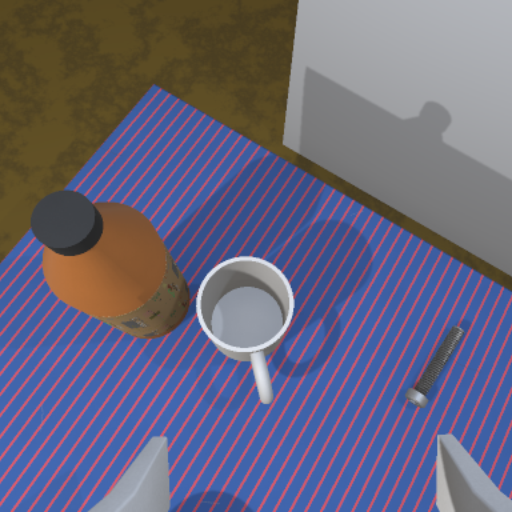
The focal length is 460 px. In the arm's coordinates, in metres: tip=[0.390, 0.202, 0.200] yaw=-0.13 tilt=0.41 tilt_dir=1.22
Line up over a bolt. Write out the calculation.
Bolt: pixel (435, 368)
Where the gripper would land: (271, 422)
Error right in the image ≈ 0.141 m
Error up in the image ≈ 0.043 m
Image right, in the arm's axes = (cos(yaw), sin(yaw)) = (cos(-0.13), sin(-0.13)) = (0.992, -0.130)
Image up, in the arm's axes = (-sin(yaw), cos(yaw)) = (0.130, 0.992)
Move = error right * image right + error up * image up = 0.141 * (0.992, -0.130) + 0.043 * (0.130, 0.992) = (0.145, 0.024) m
Target = tip + move = (0.390, 0.202) + (0.145, 0.024) = (0.535, 0.226) m
Distance to move = sqrt(0.145^2 + 0.024^2) = 0.147 m
Lined up to begin with (within 0.02 m)? 0.147 >= 0.02, so no
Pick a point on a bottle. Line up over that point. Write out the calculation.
Bottle: pixel (110, 264)
Where the gripper would land: (271, 422)
Error right in the image ≈ -0.094 m
Error up in the image ≈ 0.091 m
Image right, in the arm's axes = (cos(yaw), sin(yaw)) = (cos(-0.13), sin(-0.13)) = (0.992, -0.130)
Image up, in the arm's axes = (-sin(yaw), cos(yaw)) = (0.130, 0.992)
Move = error right * image right + error up * image up = -0.094 * (0.992, -0.130) + 0.091 * (0.130, 0.992) = (-0.081, 0.102) m
Target = tip + move = (0.390, 0.202) + (-0.081, 0.102) = (0.309, 0.304) m
Distance to move = sqrt((-0.081)^2 + 0.102^2) = 0.130 m
Lined up to begin with (within 0.02 m)? 0.130 >= 0.02, so no
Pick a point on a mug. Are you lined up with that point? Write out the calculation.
Mug: pixel (247, 312)
Where the gripper would land: (271, 422)
Error right in the image ≈ -0.021 m
Error up in the image ≈ 0.092 m
Image right, in the arm's axes = (cos(yaw), sin(yaw)) = (cos(-0.13), sin(-0.13)) = (0.992, -0.130)
Image up, in the arm's axes = (-sin(yaw), cos(yaw)) = (0.130, 0.992)
Move = error right * image right + error up * image up = -0.021 * (0.992, -0.130) + 0.092 * (0.130, 0.992) = (-0.009, 0.094) m
Target = tip + move = (0.390, 0.202) + (-0.009, 0.094) = (0.381, 0.296) m
Distance to move = sqrt((-0.009)^2 + 0.094^2) = 0.094 m
Lined up (within 0.02 m)? 0.094 >= 0.02, so no
